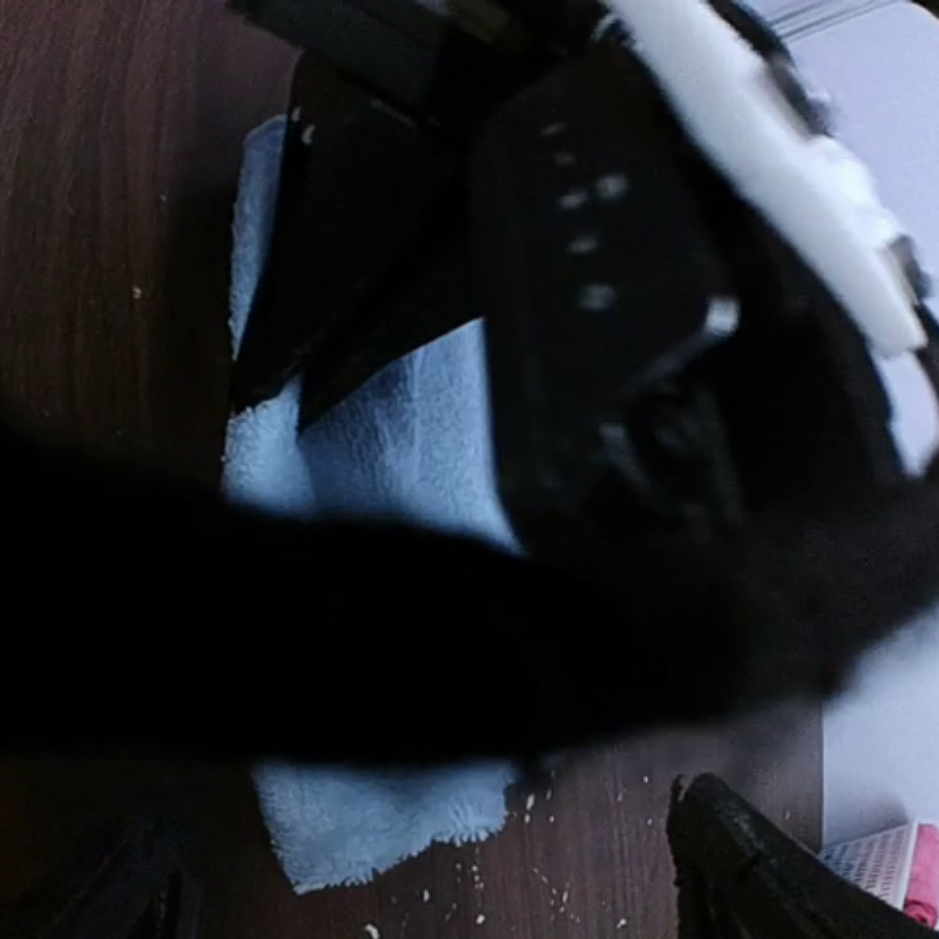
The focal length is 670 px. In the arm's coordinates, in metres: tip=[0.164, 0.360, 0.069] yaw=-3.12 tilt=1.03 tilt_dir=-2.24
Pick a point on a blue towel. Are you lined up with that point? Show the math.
Blue towel: at (402, 450)
Where the gripper would land if lowered vertically: (235, 773)
Error right in the picture ≈ 0.033 m
Error up in the picture ≈ 0.079 m
Picture right, in the arm's axes = (cos(yaw), sin(yaw)) = (cos(-3.12), sin(-3.12)) = (-1.000, -0.022)
Picture up, in the arm's axes = (-sin(yaw), cos(yaw)) = (0.022, -1.000)
Move = error right · picture right + error up · picture up = 0.033 · (-1.000, -0.022) + 0.079 · (0.022, -1.000) = (-0.031, -0.080) m
New position = tip + move = (0.164, 0.360) + (-0.031, -0.080) = (0.133, 0.280) m
Distance to move = √((-0.031)² + (-0.080)²) = 0.086 m
Lined up (within 0.02 m)? 0.086 ≥ 0.02, so no
